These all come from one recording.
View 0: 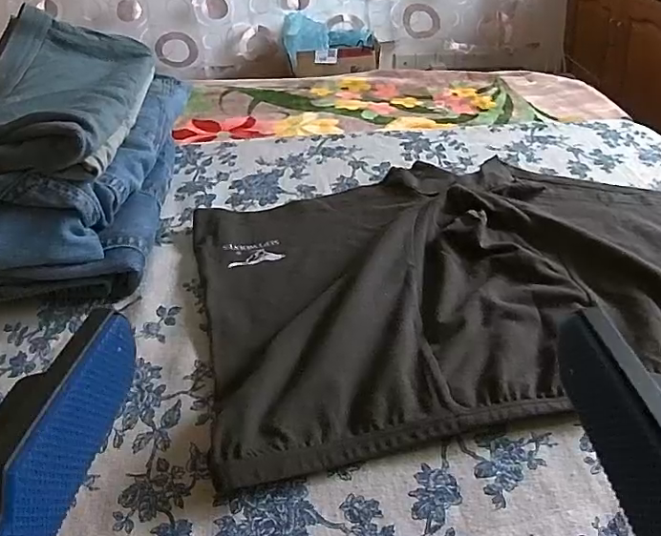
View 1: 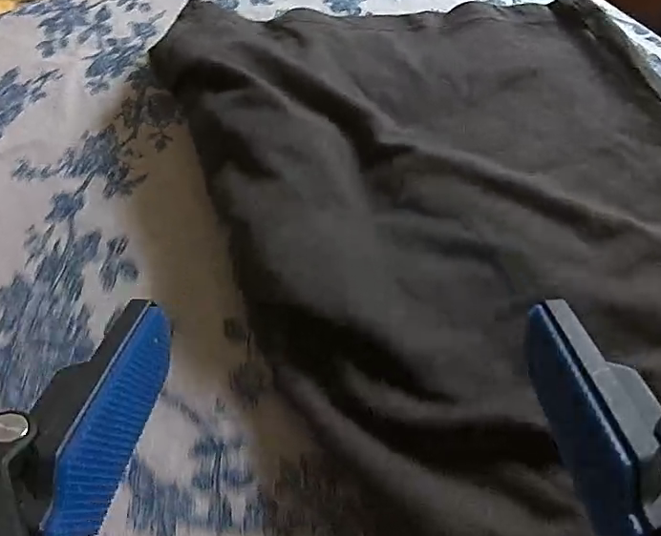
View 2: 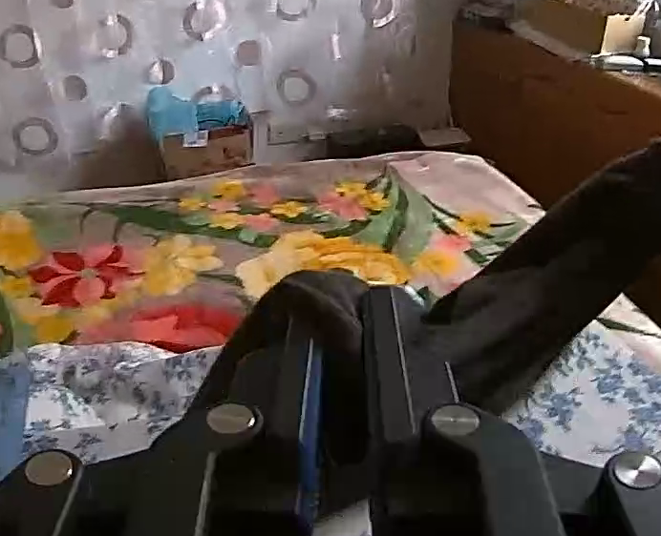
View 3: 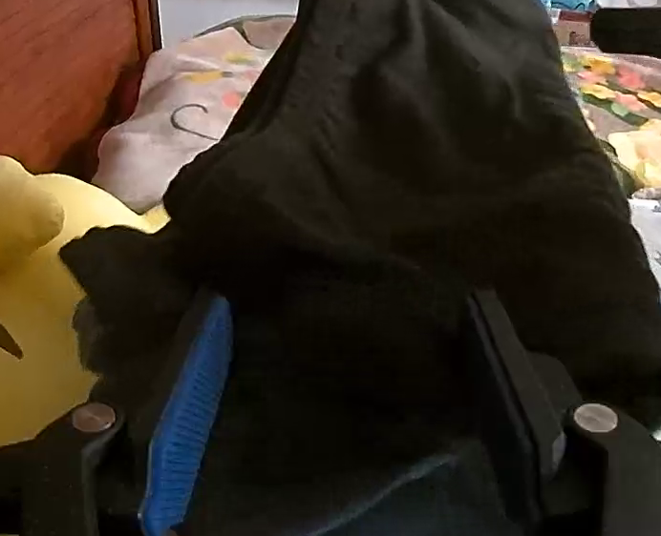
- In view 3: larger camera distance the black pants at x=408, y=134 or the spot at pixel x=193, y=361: the black pants at x=408, y=134
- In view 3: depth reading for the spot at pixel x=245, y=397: 13.4 cm
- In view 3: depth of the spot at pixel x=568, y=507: 6.9 cm
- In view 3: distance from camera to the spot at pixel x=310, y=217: 13.6 cm
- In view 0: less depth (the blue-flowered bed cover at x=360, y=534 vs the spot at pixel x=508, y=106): the blue-flowered bed cover at x=360, y=534
